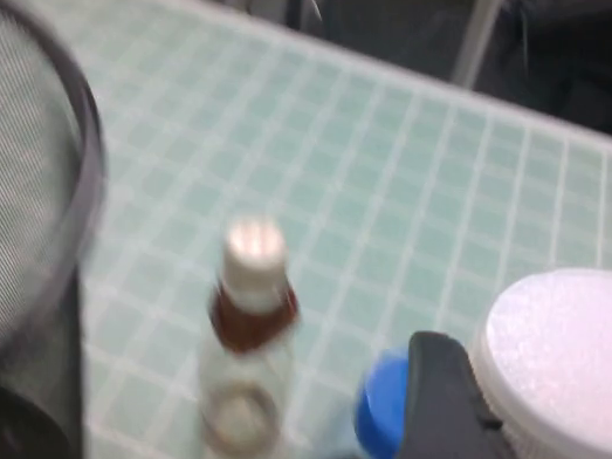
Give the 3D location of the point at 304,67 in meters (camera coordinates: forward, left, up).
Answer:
(0.701, 0.001, 0.160)

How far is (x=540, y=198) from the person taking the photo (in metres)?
0.62

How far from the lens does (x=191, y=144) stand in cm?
60.2

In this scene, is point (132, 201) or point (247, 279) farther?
point (132, 201)

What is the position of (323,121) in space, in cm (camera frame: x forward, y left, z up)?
(65.0, -1.6, 10.0)

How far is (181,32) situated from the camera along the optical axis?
70.2 centimetres

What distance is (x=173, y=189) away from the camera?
566 mm

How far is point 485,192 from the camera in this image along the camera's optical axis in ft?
2.03

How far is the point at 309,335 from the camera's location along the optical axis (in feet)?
1.63

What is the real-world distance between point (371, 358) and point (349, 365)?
0.02 meters

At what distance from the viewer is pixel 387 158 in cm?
62.9

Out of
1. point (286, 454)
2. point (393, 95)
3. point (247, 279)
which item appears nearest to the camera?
point (247, 279)

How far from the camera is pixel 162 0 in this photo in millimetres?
735

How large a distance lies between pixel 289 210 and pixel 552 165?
25.9cm

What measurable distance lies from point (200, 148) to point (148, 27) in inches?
6.73

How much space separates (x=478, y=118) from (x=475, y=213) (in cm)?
12.9

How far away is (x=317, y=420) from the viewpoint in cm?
45.6

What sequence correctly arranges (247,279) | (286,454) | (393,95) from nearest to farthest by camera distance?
(247,279) < (286,454) < (393,95)

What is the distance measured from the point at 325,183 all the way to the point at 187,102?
0.15m

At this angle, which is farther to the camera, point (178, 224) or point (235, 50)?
point (235, 50)

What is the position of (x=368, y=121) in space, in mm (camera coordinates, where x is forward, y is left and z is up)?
(660, -58, 101)

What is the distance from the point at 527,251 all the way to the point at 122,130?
1.153ft

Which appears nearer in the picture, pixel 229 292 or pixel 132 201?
pixel 229 292
